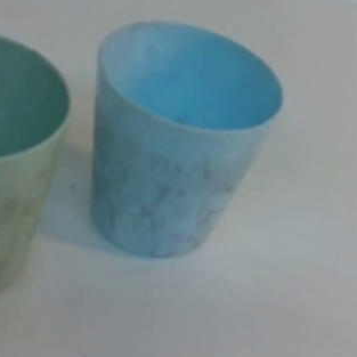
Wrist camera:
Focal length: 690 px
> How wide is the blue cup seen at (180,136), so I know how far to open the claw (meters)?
0.070 meters.
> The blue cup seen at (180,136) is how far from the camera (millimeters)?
258 millimeters.
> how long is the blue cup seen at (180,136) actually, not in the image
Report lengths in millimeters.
106 millimeters.
